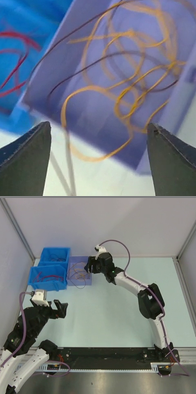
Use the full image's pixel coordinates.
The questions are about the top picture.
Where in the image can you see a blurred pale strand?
(71,176)

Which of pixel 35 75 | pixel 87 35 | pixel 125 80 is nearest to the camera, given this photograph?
pixel 35 75

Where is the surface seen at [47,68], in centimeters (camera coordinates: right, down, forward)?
(-6.3, -3.7, 31.8)

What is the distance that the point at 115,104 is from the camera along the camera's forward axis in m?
0.33

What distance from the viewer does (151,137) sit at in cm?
13.6

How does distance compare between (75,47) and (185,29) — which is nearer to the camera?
(185,29)

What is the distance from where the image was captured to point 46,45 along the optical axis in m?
0.34

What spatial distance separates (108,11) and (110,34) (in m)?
0.04

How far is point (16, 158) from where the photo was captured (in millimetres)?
91

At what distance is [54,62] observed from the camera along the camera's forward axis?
32.6 centimetres

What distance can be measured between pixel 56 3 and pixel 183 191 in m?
0.27

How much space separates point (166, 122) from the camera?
9.24 inches

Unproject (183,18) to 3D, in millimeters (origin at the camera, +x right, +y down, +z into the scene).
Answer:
(107, -100, 322)

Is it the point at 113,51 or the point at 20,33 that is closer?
the point at 113,51

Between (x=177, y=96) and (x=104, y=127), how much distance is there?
121 mm

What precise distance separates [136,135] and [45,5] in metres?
0.19

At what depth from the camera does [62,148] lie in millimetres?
348

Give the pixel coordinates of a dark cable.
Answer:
(84, 24)

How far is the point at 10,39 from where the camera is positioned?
45.0cm
